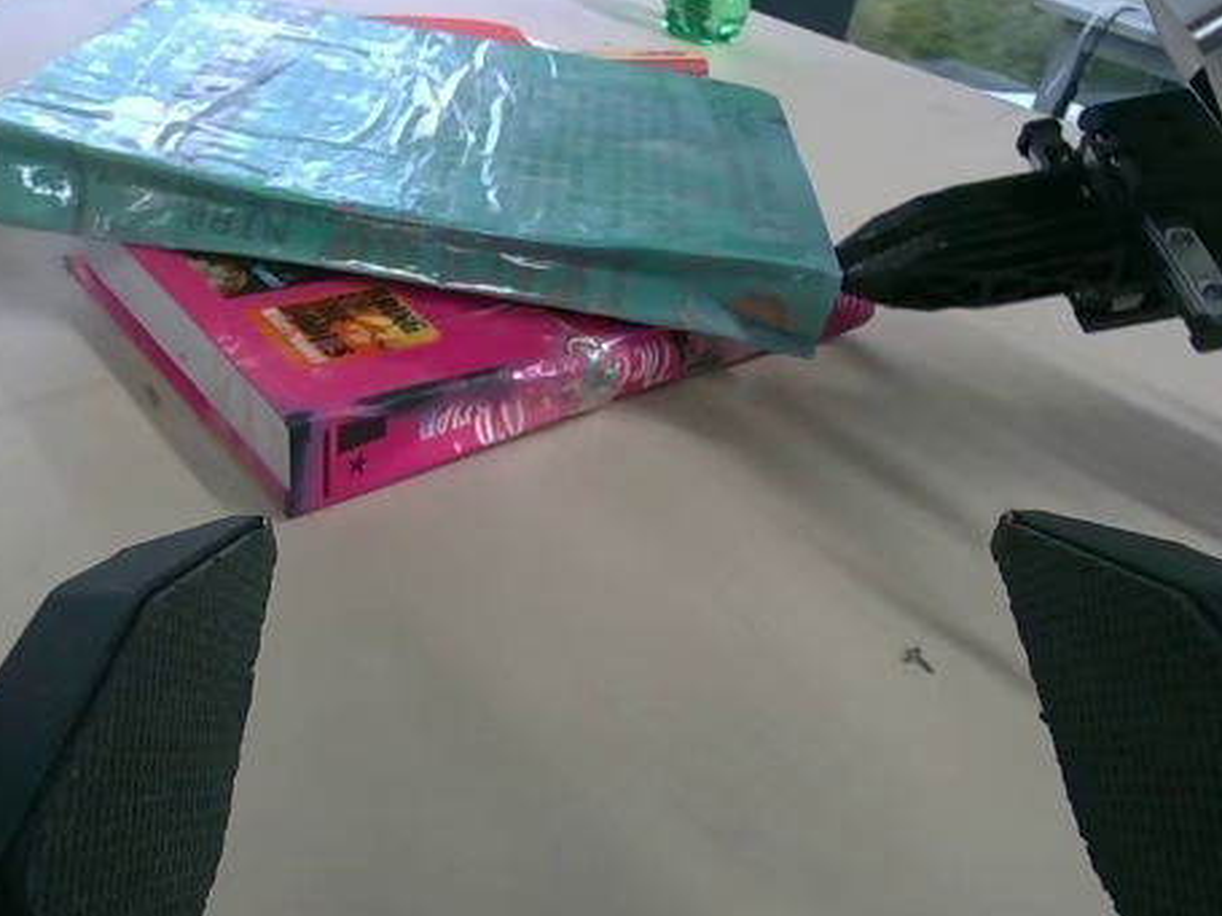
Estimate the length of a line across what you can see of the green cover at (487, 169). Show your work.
Real size ≈ 25.0 cm
Edge pixels: (11, 92), (822, 224)
Size in pixels = √((822 - 11)² + (224 - 92)²) = 822 px
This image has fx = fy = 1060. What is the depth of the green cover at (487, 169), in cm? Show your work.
Depth = focal length · real size / size in pixels = 1060 · 25.0 / 822 = 32.2 cm
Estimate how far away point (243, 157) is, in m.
0.309
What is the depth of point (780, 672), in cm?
25.0
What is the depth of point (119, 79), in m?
0.338
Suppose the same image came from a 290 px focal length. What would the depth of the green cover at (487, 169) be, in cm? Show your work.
Depth = focal length · real size / size in pixels = 290 · 25.0 / 822 = 8.8 cm
